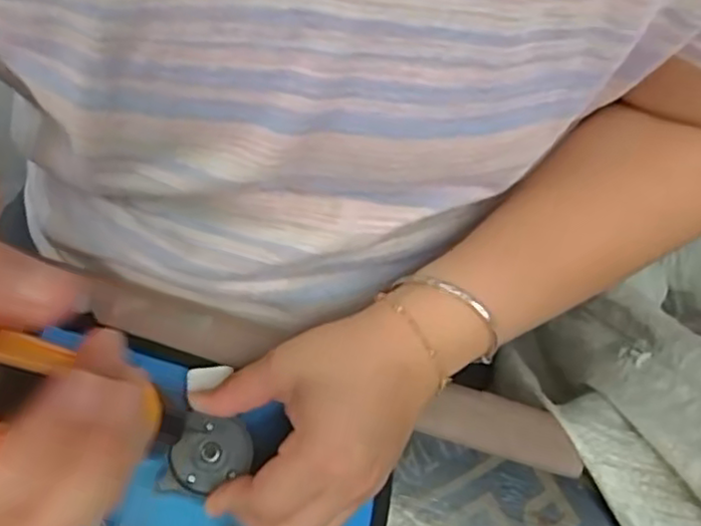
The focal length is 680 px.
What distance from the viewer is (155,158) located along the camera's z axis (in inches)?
11.63

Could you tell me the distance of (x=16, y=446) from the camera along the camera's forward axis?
0.139 metres

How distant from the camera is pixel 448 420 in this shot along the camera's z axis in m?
0.371

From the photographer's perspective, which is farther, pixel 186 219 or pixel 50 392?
pixel 186 219

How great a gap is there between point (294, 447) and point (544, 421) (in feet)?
0.481

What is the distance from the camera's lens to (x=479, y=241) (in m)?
0.342

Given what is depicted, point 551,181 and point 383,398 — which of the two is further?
point 551,181

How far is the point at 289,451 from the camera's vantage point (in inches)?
11.49

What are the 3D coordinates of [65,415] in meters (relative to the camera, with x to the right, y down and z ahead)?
(-0.064, 0.034, 0.144)

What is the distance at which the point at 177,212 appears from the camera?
339mm

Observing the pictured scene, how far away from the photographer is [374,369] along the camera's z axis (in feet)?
0.995

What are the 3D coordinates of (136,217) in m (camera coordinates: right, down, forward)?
(-0.115, -0.024, 0.353)

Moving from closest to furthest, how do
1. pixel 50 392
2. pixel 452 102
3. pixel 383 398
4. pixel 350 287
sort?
pixel 50 392 < pixel 452 102 < pixel 383 398 < pixel 350 287

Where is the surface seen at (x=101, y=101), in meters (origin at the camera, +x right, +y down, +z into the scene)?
(-0.102, -0.065, 0.269)

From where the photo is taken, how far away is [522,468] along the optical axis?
0.365 metres

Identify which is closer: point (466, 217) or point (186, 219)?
point (186, 219)

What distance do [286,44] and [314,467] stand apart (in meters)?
0.170

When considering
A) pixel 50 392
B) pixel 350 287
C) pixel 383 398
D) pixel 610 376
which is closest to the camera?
pixel 50 392

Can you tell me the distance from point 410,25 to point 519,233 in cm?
13.5

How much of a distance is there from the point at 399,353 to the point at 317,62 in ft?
0.440

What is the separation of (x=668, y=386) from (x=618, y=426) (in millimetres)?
37

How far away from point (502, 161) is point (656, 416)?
0.572ft

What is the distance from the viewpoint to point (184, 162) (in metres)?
0.296
